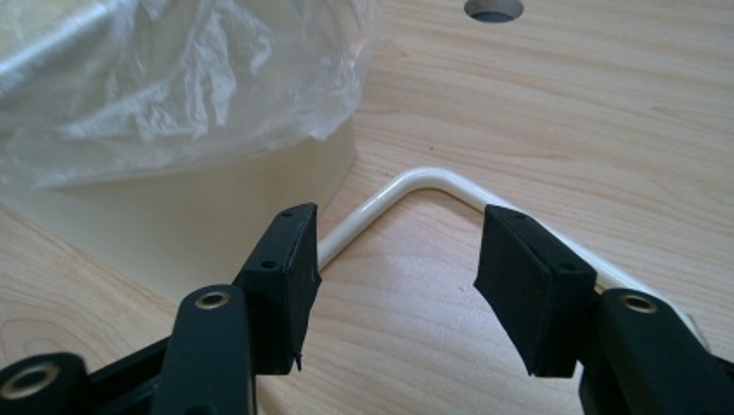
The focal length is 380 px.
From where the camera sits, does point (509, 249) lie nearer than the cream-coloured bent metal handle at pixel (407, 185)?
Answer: yes
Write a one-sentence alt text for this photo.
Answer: A black two-fingered gripper is open over a light wood-grain surface, near a bent white rod and a pale bin with a clear plastic liner.
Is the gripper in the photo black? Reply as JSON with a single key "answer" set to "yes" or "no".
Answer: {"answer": "yes"}
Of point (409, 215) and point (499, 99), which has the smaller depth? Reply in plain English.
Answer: Point (409, 215) is closest.
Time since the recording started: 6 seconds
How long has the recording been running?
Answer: 6 seconds
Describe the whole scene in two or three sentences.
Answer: A pale container lined with clear plastic stands at the left on a light wood-grain surface, with a bent, glossy off-white rod beside it. Two black gripper fingers reach in from the bottom with a gap between them. A round hole is visible in the surface near the top.
